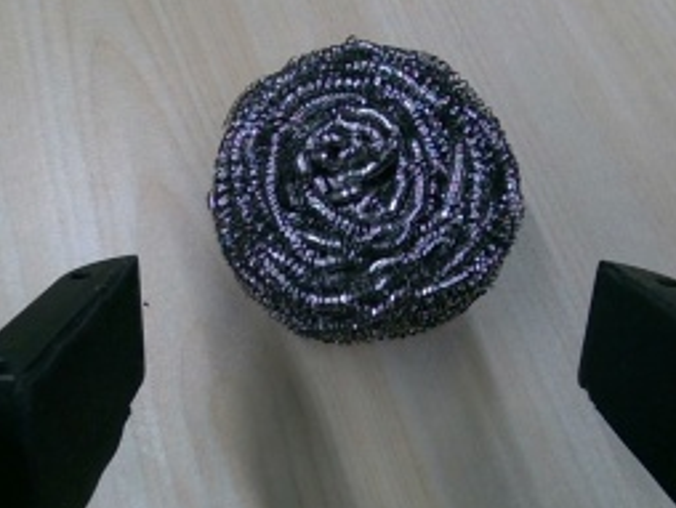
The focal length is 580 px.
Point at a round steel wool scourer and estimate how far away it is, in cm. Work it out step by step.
Pixel: (365, 206)
Edge pixels: (219, 241), (507, 145)
Size in pixels = sqrt((507 - 219)^2 + (241 - 145)^2) = 304 px
Physical size: about 5.6 cm
Depth = focal length * physical size / size in pixels = 580 * 5.6 / 304 = 10.7 cm
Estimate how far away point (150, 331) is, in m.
0.137
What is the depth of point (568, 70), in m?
0.146
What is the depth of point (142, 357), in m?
0.093
